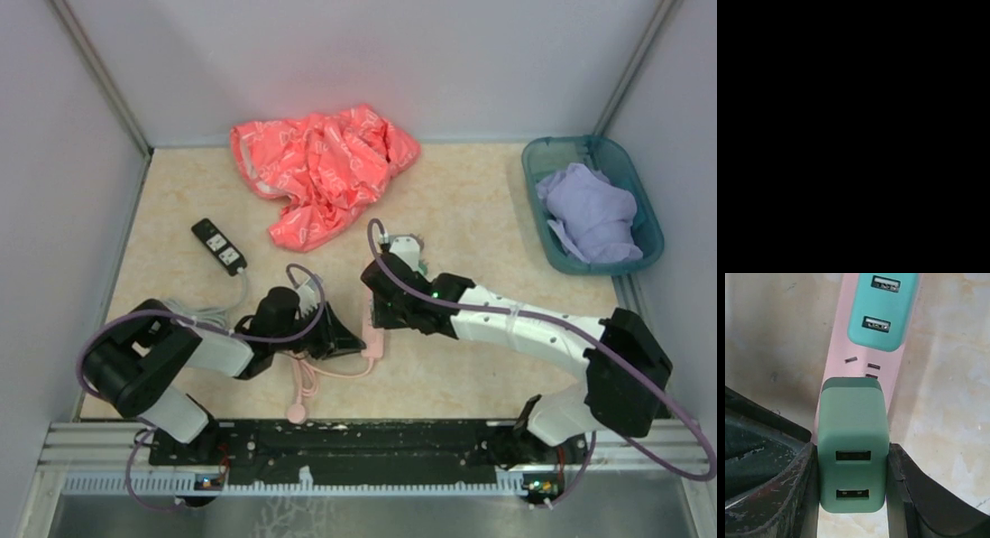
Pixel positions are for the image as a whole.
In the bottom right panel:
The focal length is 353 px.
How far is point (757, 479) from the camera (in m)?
0.201
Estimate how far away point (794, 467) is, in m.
0.111
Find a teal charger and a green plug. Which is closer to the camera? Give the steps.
Teal charger: pixel (882, 303), depth ≈ 15.9 cm
Green plug: pixel (851, 438), depth ≈ 12.2 cm
Compare the depths: 12.2 < 15.9
Closer to the camera: green plug
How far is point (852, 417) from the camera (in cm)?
12.8
